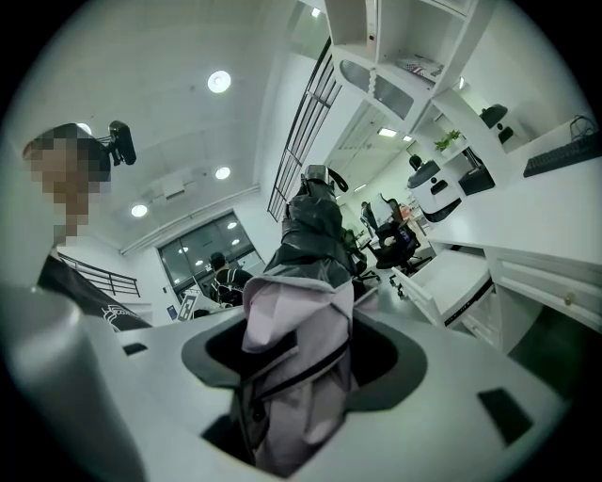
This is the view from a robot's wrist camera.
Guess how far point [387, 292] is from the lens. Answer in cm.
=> about 169.6 centimeters
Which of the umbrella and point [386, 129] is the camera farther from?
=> point [386, 129]
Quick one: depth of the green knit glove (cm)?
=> I can't answer that: there isn't a green knit glove in the photo.
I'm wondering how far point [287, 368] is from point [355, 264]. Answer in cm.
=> about 229.9 centimeters
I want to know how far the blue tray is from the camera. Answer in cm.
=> I can't find the blue tray in this picture.
